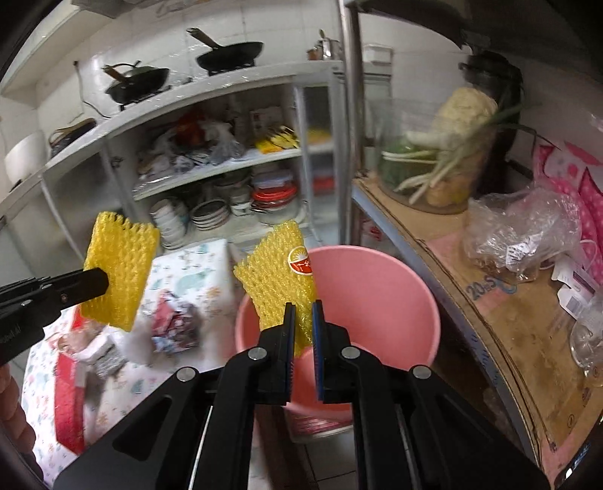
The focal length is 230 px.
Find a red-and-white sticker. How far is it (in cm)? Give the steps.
Location: (300, 262)
Opposite edges: (294, 247), (302, 275)
Span in the image = √((302 − 294)² + (275 − 247)²) = 29 px
Real span ≈ 1.7 cm
Depth = focal length × real span ÷ span in the image = 230 × 1.7 ÷ 29 = 13.5 cm
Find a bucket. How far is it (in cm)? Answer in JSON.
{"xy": [377, 287], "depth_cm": 31.6}
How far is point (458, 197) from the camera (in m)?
0.293
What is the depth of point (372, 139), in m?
0.393
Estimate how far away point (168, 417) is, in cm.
4.3
